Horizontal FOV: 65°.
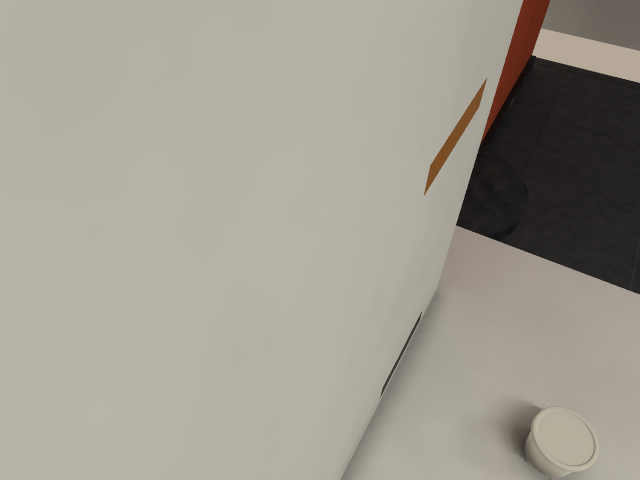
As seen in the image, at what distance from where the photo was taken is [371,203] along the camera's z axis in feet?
1.04

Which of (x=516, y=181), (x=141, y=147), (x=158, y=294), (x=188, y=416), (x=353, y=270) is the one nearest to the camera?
(x=141, y=147)

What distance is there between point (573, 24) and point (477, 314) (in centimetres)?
311.0

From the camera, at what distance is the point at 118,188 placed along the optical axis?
0.12 m

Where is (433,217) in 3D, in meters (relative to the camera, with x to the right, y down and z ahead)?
(0.131, -0.026, 0.576)

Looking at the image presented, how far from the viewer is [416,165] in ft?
1.28

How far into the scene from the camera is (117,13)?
0.322 feet

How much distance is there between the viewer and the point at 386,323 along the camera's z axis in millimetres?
563

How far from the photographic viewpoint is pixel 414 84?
30.1cm

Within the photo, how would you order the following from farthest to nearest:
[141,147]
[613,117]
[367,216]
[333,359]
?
[613,117] → [333,359] → [367,216] → [141,147]

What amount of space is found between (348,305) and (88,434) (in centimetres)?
24.0

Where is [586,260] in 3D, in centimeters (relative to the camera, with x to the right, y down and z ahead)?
(109.1, 8.4, 204.5)

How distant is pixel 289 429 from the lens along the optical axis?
34.9 centimetres

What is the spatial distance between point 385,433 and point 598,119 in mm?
2544

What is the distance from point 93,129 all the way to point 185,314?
7.7cm

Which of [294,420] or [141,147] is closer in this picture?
[141,147]

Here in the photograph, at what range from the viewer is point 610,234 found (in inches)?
84.22

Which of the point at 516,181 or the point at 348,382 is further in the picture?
the point at 516,181

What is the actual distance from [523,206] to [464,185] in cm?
86.9

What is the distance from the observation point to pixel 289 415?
335mm

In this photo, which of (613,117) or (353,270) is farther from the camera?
(613,117)

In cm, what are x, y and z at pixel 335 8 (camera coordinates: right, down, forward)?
(0.5, -8.2, 17.7)

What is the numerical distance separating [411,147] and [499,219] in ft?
3.89
